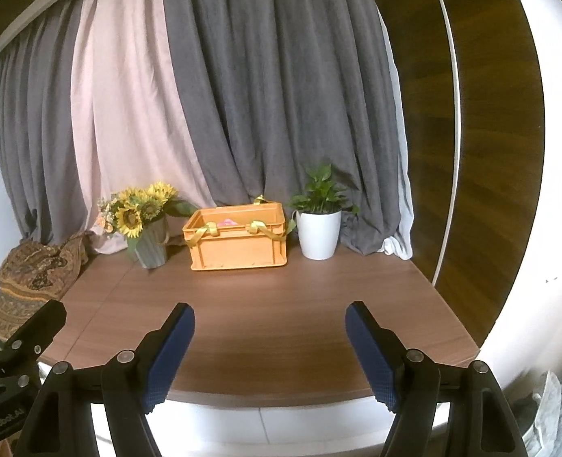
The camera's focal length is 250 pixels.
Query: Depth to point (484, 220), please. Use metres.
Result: 0.384 metres
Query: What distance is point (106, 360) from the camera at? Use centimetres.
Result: 38.9 centimetres
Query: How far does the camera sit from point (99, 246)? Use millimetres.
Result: 845 millimetres
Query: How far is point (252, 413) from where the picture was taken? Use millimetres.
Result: 384 millimetres
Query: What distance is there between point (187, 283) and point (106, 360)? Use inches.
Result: 12.8 inches
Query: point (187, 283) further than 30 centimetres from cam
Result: yes
